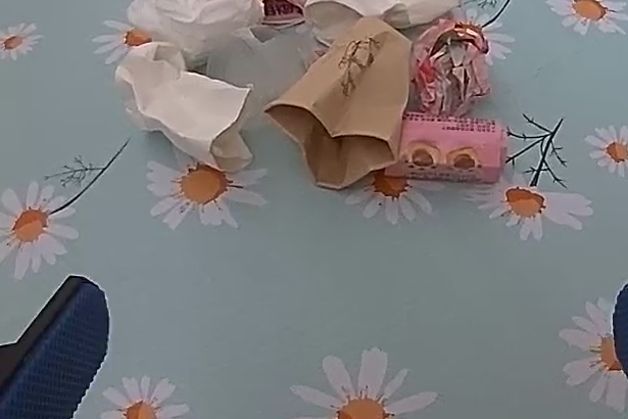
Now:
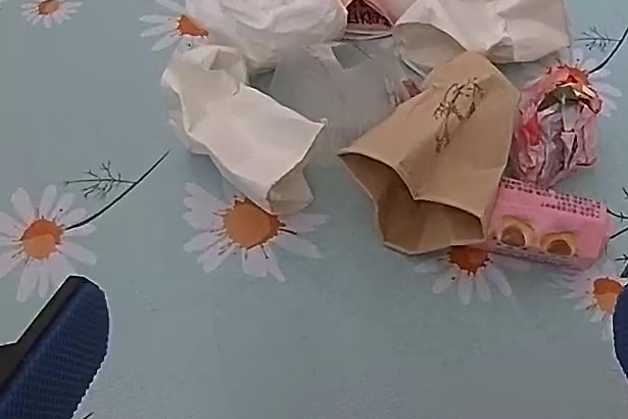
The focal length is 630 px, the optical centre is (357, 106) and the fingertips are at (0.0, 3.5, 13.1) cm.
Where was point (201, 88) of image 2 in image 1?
[149, 77]
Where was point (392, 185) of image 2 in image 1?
[314, 129]
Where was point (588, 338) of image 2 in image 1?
[508, 240]
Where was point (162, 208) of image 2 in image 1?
[129, 184]
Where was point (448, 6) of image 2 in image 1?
out of view
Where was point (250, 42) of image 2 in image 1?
[184, 36]
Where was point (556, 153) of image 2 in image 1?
[452, 88]
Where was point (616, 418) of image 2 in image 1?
[547, 306]
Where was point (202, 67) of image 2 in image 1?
[147, 59]
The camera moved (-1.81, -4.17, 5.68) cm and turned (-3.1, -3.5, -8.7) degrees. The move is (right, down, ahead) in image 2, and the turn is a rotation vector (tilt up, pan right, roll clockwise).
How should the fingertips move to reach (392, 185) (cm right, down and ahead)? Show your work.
Same point in image 1: (314, 129)
Lens distortion: small
Corrected for the turn = (314, 129) rotated by (3.1, 3.5, 8.7) degrees = (352, 91)
Parallax in y = 91 − 185 = -94 px
Pixels from centre = 91 − 106 = -15 px
Depth = (focal length × move down − pixels from centre × move ahead) / parallax = (630 × (-4.17) − (-15) × 5.68) / (-94) = (-2627.1 − (-85.2)) / (-94) = -2541.9 / (-94) = 27.0 cm
Right of the camera = (x − centre x) × depth / focal length = (392 − 357) × 27.0 / 630 = 1.5 cm
Down from the camera = (y − centre y) × depth / focal length = (185 − 106) × 27.0 / 630 = 3.4 cm
Offset = (right, down, depth) − fingertips = (1.5, 3.4, 27.0) − (0.0, 3.5, 13.1) = (1.5, -0.1, 13.9) cm
Is that point where the fingertips would close? no
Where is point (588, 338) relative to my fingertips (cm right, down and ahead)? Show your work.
Same point in image 1: (508, 240)
Lens distortion: too large to triangulate
Depth by eye ≈ 26.6 cm
Right of the camera ≈ 10.8 cm
Down from the camera ≈ 10.9 cm
Offset = (right, down, depth) − fingertips = (10.8, 10.9, 26.6) − (0.0, 3.5, 13.1) = (10.8, 7.4, 13.5) cm
Is that point where the fingertips would close? no
